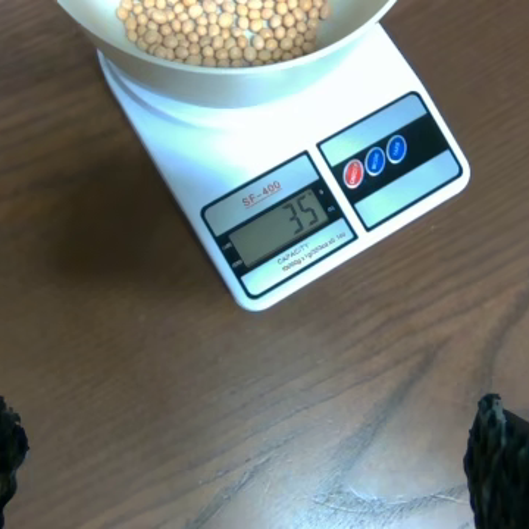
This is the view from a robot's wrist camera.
Q1. Camera view: the grey display at column 293, row 221 left or right of the gripper?
[1] right
[2] left
A1. 1

Q2. Distance from the jaw tips to the grey display at column 293, row 221 along the approach axis?
[1] 281 mm
[2] 168 mm
A2. 2

